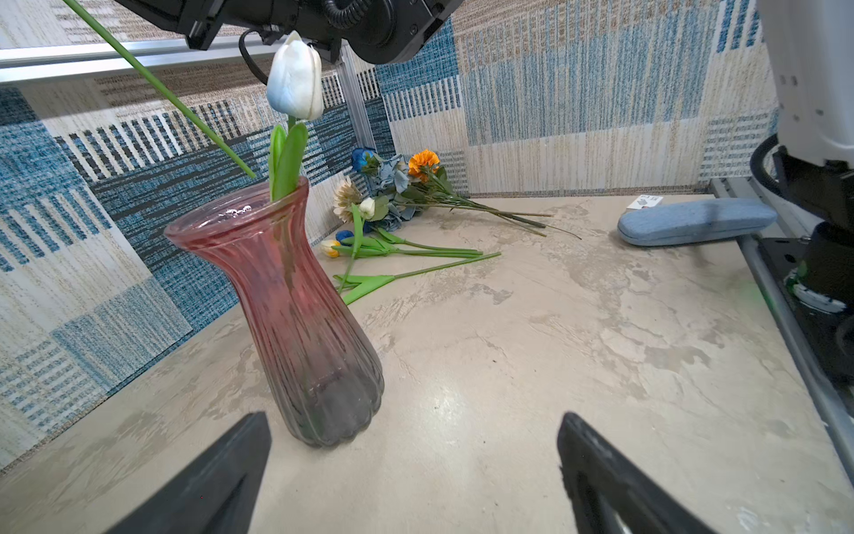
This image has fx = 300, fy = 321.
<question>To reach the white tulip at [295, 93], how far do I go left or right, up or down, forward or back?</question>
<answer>6.2cm to the left, 8.9cm up, 12.7cm forward</answer>
